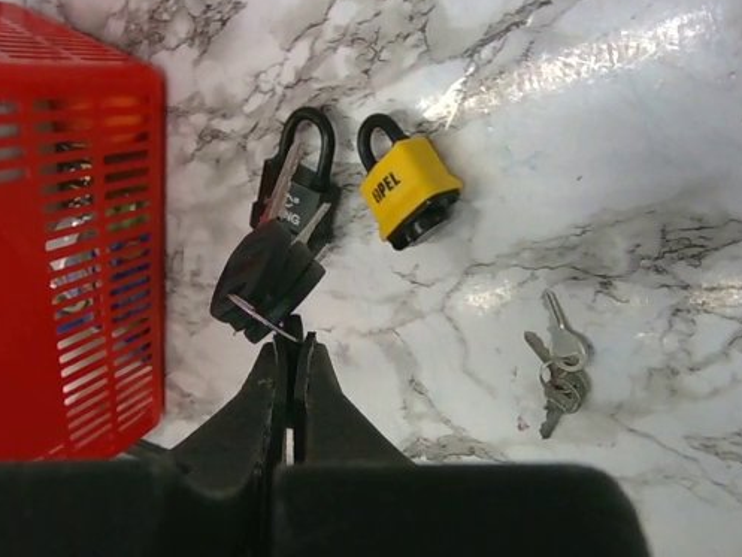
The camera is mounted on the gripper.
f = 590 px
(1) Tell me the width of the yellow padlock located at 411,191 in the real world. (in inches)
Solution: roughly 1.7 in
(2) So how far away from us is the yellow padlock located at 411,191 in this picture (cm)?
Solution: Close to 28.7 cm.
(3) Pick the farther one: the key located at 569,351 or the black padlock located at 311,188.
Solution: The black padlock, by depth.
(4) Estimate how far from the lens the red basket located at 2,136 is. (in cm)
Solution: 36.5 cm.
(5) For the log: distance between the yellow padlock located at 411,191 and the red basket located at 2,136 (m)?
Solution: Around 0.261 m, point to point.
